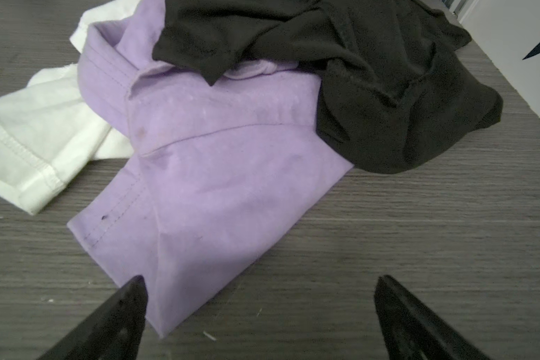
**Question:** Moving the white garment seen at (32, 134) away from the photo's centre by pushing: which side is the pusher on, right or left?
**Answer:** right

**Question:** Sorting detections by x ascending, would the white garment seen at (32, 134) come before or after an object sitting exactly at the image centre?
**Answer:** before

